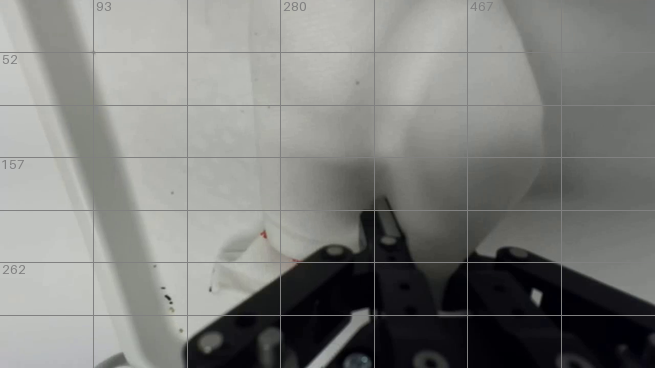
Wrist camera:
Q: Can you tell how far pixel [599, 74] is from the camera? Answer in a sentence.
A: The range from the camera to pixel [599, 74] is 157 millimeters.
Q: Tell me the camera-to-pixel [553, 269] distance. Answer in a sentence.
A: In camera coordinates, pixel [553, 269] has a depth of 116 millimeters.
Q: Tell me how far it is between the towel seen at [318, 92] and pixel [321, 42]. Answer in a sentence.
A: The towel seen at [318, 92] and pixel [321, 42] are 20 millimeters apart.
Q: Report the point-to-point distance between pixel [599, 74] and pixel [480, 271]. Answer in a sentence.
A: The real-world distance between pixel [599, 74] and pixel [480, 271] is approximately 112 millimeters.
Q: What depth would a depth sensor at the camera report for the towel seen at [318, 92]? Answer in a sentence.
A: The range from the camera to the towel seen at [318, 92] is 163 millimeters.
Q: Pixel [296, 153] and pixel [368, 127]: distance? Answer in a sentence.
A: The 3D distance between pixel [296, 153] and pixel [368, 127] comes to 36 millimeters.
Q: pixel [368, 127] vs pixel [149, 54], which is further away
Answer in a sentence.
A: Of pixel [368, 127] and pixel [149, 54], the more distant from the viewpoint is pixel [149, 54].
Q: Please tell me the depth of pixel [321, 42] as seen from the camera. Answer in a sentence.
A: Pixel [321, 42] lies at roughly 156 millimeters from the camera.
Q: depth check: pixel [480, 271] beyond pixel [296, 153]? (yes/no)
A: no
